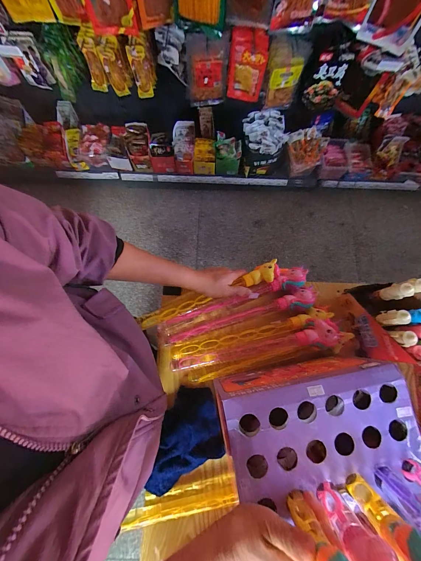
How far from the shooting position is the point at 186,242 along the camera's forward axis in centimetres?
149.4

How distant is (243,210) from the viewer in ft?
4.948

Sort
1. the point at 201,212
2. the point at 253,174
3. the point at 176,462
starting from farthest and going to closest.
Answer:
the point at 201,212
the point at 253,174
the point at 176,462

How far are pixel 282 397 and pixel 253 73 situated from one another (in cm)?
124.2

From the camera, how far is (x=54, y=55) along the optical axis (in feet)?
3.187

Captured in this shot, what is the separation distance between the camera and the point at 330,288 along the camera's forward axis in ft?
1.811

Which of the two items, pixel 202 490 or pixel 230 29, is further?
pixel 230 29

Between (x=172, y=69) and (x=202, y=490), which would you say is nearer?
(x=202, y=490)

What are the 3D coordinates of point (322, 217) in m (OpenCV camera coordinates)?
(0.688, -0.386, 1.472)

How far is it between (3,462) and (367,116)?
71.94 inches

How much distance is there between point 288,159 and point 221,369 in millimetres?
1254

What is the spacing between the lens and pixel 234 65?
0.998m

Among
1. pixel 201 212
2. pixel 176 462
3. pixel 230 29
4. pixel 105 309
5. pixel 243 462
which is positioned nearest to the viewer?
pixel 243 462

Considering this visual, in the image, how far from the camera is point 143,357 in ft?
1.183

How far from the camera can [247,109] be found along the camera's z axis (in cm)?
123.6

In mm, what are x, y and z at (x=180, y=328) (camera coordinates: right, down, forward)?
(-65, 102, 511)

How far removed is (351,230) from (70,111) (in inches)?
70.11

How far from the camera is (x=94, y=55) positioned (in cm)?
100.5

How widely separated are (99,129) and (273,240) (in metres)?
1.158

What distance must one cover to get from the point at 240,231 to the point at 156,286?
2.032 feet

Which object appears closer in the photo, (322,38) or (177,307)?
(177,307)

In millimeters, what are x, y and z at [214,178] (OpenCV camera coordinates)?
(21, -603, 1416)

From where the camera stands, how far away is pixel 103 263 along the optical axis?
37.4 cm
